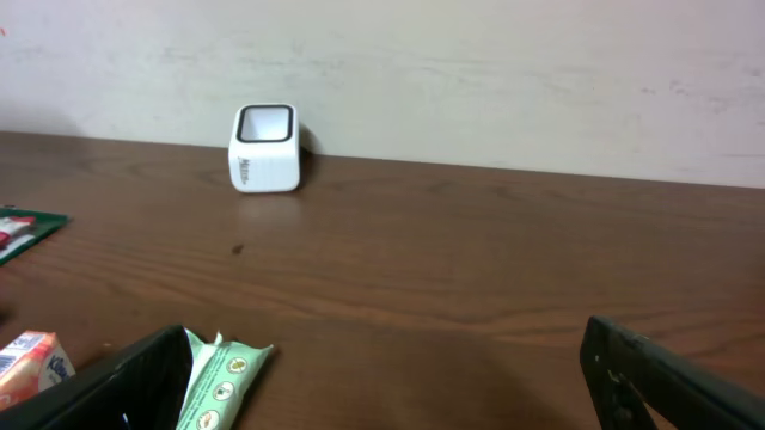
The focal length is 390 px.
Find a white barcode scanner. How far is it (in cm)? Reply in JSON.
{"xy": [264, 147], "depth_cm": 48.7}
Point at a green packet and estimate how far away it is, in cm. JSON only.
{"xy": [227, 364], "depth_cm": 25.4}
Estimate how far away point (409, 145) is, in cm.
60.7
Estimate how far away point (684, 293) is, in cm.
36.5
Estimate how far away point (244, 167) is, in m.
0.489
